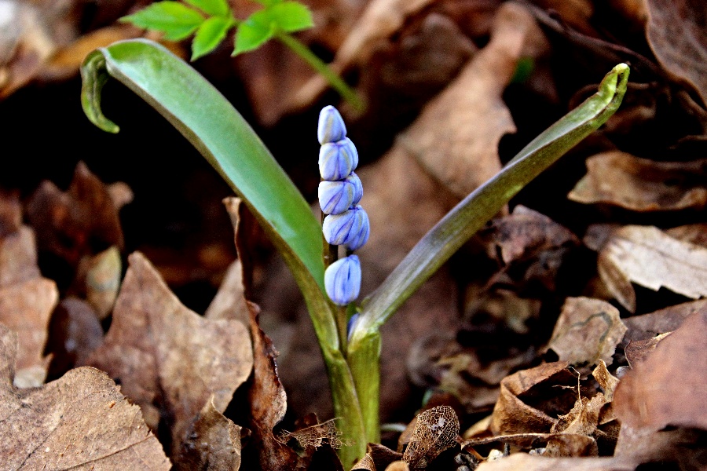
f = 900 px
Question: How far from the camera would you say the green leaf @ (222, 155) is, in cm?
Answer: Around 17.7 centimeters

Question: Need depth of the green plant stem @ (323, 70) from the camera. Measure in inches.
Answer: Around 9.5 inches

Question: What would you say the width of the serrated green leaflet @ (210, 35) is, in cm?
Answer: Around 0.6 centimeters

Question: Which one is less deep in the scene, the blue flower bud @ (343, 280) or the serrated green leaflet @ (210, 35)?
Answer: The blue flower bud

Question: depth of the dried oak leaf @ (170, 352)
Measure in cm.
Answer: Around 18.2 centimeters

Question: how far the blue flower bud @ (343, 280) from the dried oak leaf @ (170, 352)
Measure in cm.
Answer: Around 4.1 centimeters

